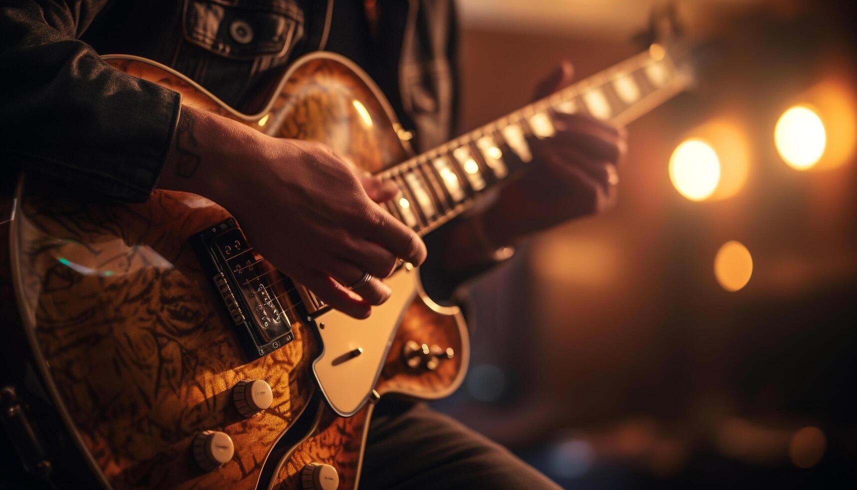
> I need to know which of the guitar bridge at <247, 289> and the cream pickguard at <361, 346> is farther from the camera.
cream pickguard
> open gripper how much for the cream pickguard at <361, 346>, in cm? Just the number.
5.8
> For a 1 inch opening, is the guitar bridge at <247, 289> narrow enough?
no
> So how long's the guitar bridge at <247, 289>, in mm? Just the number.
88
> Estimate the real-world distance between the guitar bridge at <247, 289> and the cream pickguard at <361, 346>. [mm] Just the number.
102
